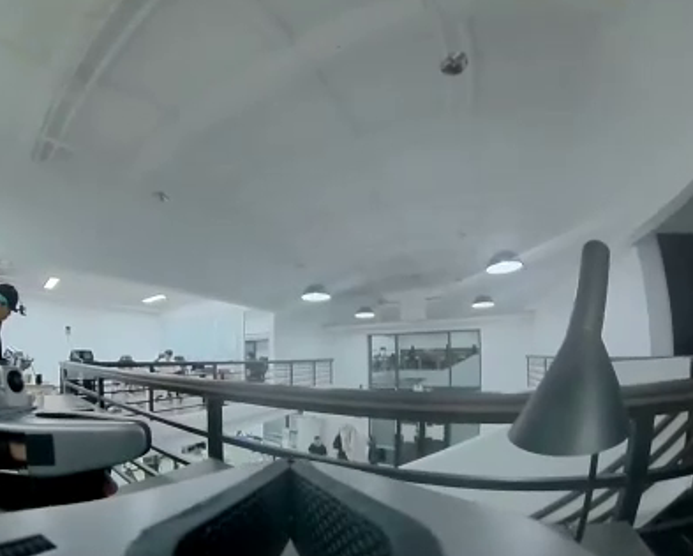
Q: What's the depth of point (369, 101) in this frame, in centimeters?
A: Somewhere near 276.7 centimeters.
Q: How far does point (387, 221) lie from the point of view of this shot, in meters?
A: Looks like 4.904 meters.
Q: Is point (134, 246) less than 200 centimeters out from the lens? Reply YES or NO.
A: NO
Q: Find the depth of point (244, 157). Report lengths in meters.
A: About 3.225 meters from the camera.
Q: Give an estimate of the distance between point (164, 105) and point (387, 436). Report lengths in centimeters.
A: Somewhere around 930.3 centimeters.
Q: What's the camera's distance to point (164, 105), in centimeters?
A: Maybe 224.2 centimeters.
